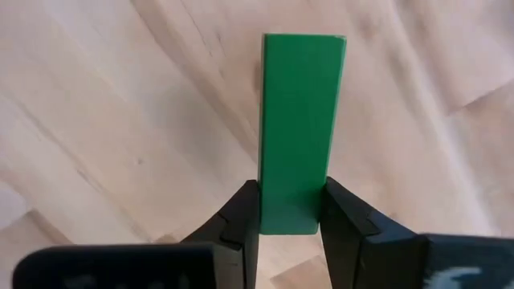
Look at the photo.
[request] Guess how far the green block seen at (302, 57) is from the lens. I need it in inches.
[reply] In this image, the depth of the green block seen at (302, 57) is roughly 3.1 in.
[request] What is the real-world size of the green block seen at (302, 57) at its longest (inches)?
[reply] Measured along its longest side, the green block seen at (302, 57) is about 2.8 in.
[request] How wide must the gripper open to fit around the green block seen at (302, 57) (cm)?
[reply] The true width of the green block seen at (302, 57) is 2.4 cm.
